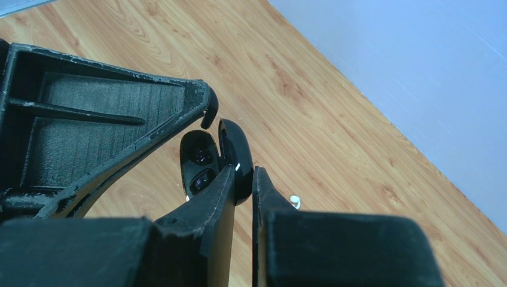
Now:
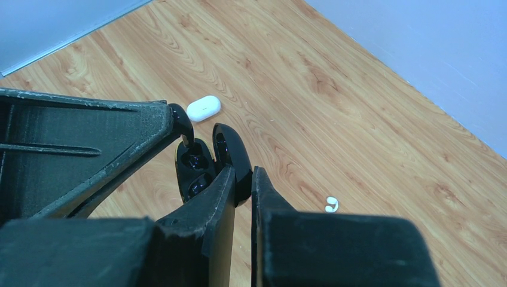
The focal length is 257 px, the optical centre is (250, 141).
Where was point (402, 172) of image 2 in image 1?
[356, 174]
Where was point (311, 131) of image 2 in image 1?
[277, 132]
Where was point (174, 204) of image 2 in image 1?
[135, 201]
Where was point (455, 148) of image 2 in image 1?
[399, 154]
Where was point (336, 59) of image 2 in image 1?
[301, 66]
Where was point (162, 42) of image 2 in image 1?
[126, 28]
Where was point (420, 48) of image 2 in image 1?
[375, 63]
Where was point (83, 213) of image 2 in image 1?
moved
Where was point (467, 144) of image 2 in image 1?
[407, 152]
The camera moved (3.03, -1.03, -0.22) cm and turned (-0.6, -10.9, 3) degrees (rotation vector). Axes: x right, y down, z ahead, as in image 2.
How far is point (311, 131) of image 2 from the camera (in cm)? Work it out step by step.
In image 1: (277, 132)
Lens distortion: small
Without the rotation = (277, 132) rotated by (0.6, 10.9, -3) degrees = (327, 126)
Shift in x = 327 - 311 = 16 px
Pixels from centre = 327 - 250 = 77 px
Depth = (focal length * move right - pixels from centre * move ahead) / shift = (257 * 3.03 - 77 * (-0.22)) / 16 = (778.71 - (-16.94)) / 16 = 795.65 / 16 = 49.7 cm
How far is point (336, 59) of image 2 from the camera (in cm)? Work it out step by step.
In image 1: (301, 66)
Lens distortion: small
Without the rotation = (301, 66) rotated by (0.6, 10.9, -3) degrees = (350, 55)
Shift in x = 350 - 336 = 14 px
Pixels from centre = 350 - 250 = 100 px
Depth = (focal length * move right - pixels from centre * move ahead) / shift = (257 * 3.03 - 100 * (-0.22)) / 14 = (778.71 - (-22)) / 14 = 800.71 / 14 = 57.2 cm
